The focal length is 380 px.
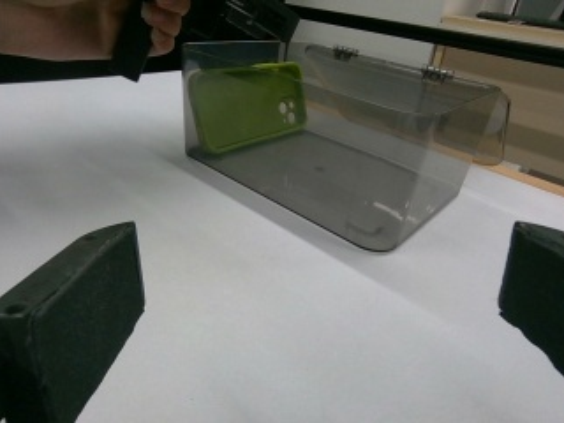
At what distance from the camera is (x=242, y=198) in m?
0.307

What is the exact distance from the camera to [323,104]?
242 millimetres

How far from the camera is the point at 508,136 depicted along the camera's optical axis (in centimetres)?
132.3

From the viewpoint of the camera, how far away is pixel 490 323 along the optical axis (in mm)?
213

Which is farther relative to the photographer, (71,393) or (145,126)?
(145,126)

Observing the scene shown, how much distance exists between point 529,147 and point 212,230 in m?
1.376

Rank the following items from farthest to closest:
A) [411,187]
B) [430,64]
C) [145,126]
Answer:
[430,64], [145,126], [411,187]

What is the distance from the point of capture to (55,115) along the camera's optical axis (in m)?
0.423

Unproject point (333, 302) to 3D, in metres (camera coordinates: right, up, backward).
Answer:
(0.029, -0.051, -0.215)

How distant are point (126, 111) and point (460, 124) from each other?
1.224 feet

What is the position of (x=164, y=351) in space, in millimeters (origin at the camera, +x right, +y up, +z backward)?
(-54, -64, -176)

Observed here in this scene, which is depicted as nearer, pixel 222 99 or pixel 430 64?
pixel 222 99

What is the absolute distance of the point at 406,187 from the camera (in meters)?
0.236

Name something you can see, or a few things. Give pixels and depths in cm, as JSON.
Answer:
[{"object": "box", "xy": [355, 168], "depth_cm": 24.4}]

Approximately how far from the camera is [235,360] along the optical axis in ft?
0.579

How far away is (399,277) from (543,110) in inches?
51.08

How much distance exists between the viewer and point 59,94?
48.9 cm

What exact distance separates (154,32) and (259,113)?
109 millimetres
